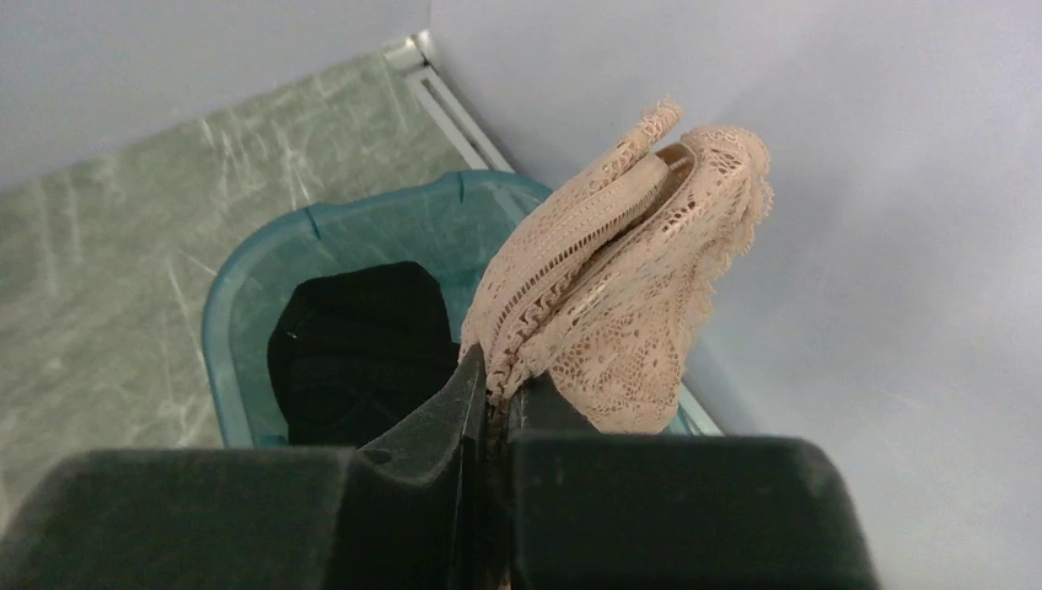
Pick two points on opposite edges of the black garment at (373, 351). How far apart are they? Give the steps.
True span ≈ 11.3 cm
Edge pixels: (270, 380), (449, 330)
Span in the image = √((449 − 270)² + (380 − 330)²) = 186 px
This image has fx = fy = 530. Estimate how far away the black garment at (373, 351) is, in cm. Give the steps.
Depth = focal length × true span / span in the image = 530 × 11.3 / 186 = 32.2 cm
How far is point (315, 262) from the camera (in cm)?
33.6
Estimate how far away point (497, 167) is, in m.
0.489
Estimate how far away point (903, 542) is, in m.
0.369
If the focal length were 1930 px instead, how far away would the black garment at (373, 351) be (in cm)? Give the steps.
Depth = focal length × true span / span in the image = 1930 × 11.3 / 186 = 117.3 cm
